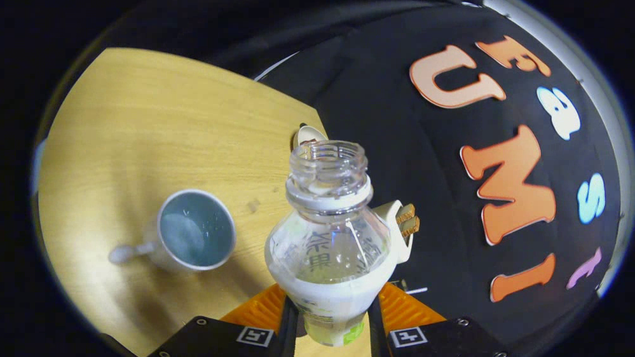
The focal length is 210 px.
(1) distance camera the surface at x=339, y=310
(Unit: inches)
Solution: 3.2in
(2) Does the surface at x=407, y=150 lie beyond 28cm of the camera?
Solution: Yep
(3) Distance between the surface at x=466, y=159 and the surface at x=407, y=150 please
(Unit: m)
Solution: 0.201m
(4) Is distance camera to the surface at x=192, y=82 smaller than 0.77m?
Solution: Yep
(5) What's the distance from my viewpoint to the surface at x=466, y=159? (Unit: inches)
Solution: 20.7in
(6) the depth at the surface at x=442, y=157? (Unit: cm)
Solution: 57.2cm
